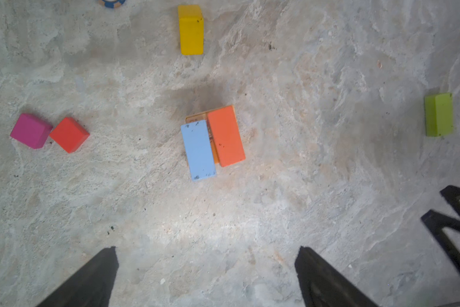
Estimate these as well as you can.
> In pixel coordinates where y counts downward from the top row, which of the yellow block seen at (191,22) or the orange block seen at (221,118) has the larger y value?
the orange block
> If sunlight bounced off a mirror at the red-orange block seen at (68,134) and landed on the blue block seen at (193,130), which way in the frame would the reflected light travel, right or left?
right
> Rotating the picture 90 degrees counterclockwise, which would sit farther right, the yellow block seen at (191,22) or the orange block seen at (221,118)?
the orange block
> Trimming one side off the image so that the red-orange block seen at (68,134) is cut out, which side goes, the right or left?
left
